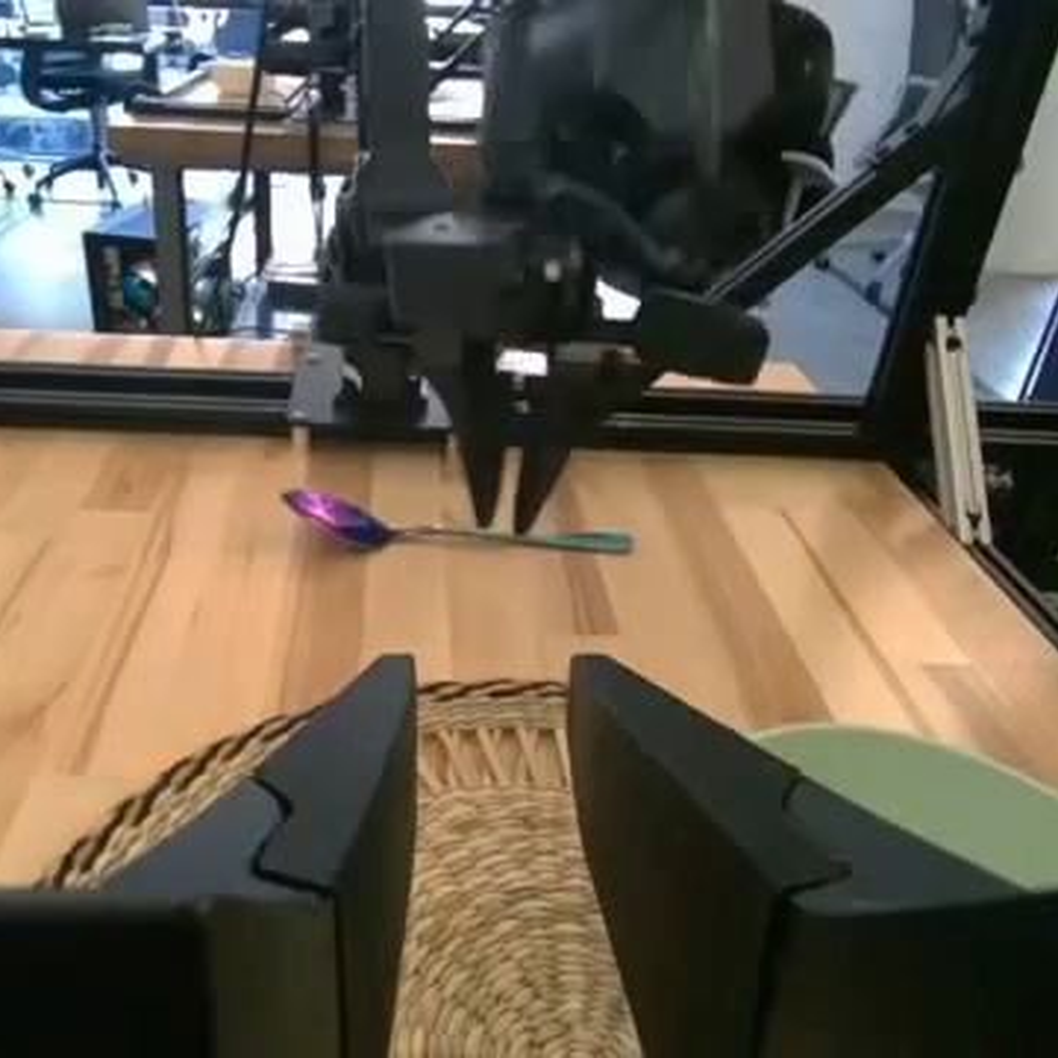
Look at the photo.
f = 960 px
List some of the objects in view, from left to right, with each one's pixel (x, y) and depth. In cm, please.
- black office chair: [54, 80], 424.8 cm
- wooden desk: [166, 148], 183.9 cm
- iridescent metal spoon: [345, 521], 55.5 cm
- woven wicker placemat: [506, 950], 33.0 cm

